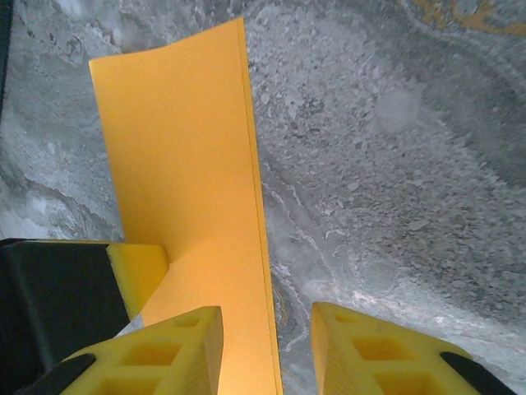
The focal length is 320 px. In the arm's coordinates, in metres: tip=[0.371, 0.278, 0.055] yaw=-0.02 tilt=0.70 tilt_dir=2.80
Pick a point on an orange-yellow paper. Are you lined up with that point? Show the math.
Orange-yellow paper: pixel (174, 102)
Spot straight below the gripper: (327, 272)
Offset right in the picture ≈ -0.076 m
Offset up in the picture ≈ 0.065 m
Picture right, in the arm's axes = (cos(yaw), sin(yaw)) = (cos(-0.02), sin(-0.02)) = (1.000, -0.020)
Picture up, in the arm's axes = (-sin(yaw), cos(yaw)) = (0.020, 1.000)
Move = offset right × picture right + offset up × picture up = -0.076 × (1.000, -0.020) + 0.065 × (0.020, 1.000) = (-0.075, 0.067) m
Goal = tip + move = (0.371, 0.278) + (-0.075, 0.067) = (0.296, 0.345) m
Length of the move = √((-0.075)² + 0.067²) = 0.101 m
Lined up (within 0.02 m)? 0.101 ≥ 0.02, so no
